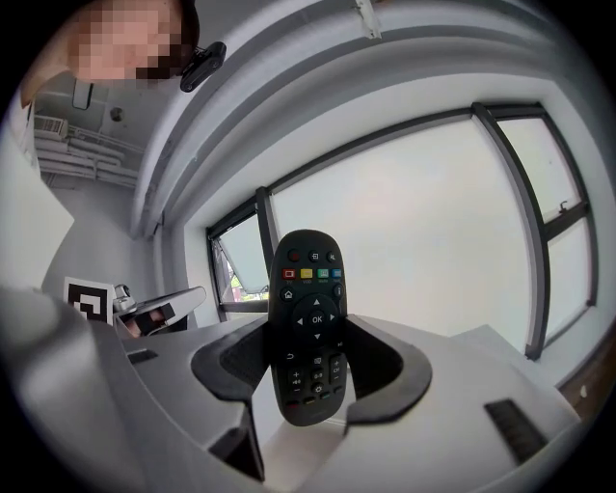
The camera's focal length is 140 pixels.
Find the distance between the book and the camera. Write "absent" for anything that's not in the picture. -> absent
